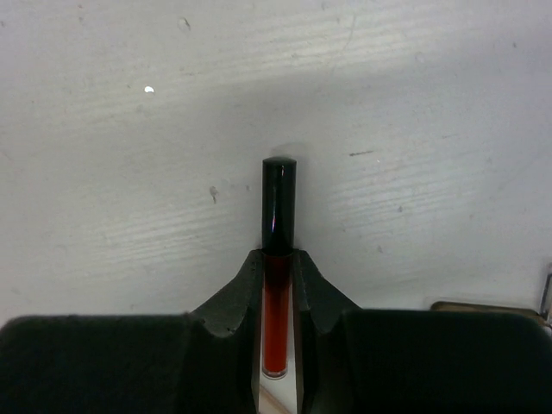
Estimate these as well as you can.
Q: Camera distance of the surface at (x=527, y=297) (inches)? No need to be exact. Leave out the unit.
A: 6
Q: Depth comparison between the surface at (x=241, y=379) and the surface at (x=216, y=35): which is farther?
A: surface at (x=216, y=35)
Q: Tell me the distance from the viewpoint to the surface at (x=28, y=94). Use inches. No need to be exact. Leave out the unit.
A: 5
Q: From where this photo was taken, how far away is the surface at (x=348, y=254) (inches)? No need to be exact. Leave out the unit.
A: 6
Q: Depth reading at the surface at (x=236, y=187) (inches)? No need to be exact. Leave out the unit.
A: 6
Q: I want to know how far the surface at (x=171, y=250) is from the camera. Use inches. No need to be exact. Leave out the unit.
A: 6
